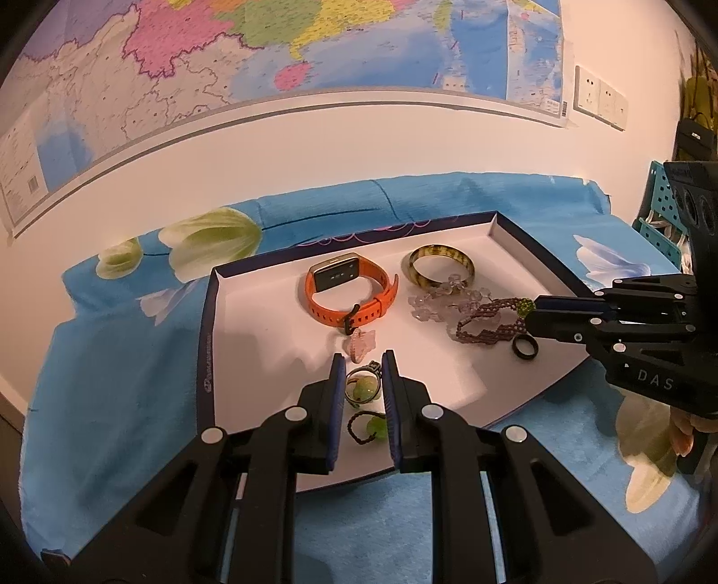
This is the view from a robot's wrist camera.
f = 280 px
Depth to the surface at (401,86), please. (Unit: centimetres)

24.3

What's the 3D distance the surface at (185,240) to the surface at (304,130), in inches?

7.0

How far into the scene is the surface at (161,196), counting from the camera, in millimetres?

241

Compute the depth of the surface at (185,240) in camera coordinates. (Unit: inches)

10.3

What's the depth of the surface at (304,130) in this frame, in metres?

0.252

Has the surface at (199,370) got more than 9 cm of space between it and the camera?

yes

